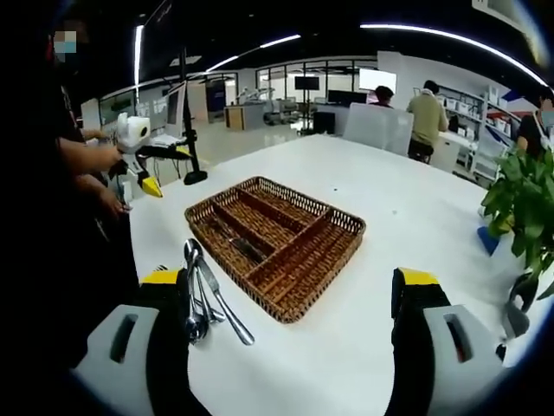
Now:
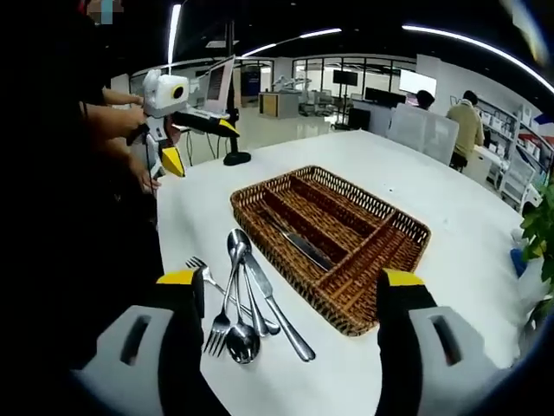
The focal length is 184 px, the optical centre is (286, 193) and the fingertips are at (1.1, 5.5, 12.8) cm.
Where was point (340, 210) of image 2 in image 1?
[277, 214]
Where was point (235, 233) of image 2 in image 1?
[189, 242]
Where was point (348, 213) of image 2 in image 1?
[283, 216]
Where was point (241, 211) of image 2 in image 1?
[194, 223]
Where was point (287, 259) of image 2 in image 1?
[229, 260]
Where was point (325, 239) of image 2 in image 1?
[260, 240]
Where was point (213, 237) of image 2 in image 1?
[175, 247]
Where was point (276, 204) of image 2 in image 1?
[222, 214]
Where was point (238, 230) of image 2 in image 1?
[191, 240]
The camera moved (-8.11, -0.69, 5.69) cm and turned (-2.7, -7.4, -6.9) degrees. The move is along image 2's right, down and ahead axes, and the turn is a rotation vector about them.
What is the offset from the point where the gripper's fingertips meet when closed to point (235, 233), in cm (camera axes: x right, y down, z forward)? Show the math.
In image 1: (189, 242)
Lens distortion: too large to triangulate
Estimated depth: about 32.6 cm
Right of the camera: about -9.3 cm
Down from the camera: about 7.4 cm
Offset = (right, down, depth) - fingertips = (-9.3, 7.4, 32.6) - (1.1, 5.5, 12.8) = (-10.4, 1.9, 19.8) cm
Between the fingers? no
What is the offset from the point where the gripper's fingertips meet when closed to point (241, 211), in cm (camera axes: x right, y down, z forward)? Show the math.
In image 1: (194, 223)
Lens distortion: too large to triangulate
Estimated depth: about 33.2 cm
Right of the camera = (x - centre x) * depth / focal length = (241 - 286) * 33.2 / 184 = -8.1 cm
Down from the camera = (y - centre y) * depth / focal length = (211 - 193) * 33.2 / 184 = 3.2 cm
Offset = (right, down, depth) - fingertips = (-8.1, 3.2, 33.2) - (1.1, 5.5, 12.8) = (-9.2, -2.3, 20.4) cm
Between the fingers? no
